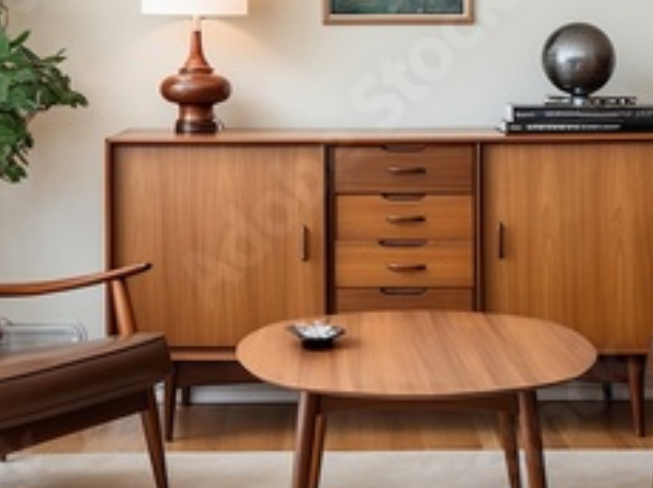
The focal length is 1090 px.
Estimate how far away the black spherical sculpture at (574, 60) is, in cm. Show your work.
Edge pixels: (578, 22), (578, 98)
True size ≈ 25.9 cm
Apparent size = 98 - 22 = 76 px
Depth = focal length × true size / apparent size = 1090 × 25.9 / 76 = 371.5 cm
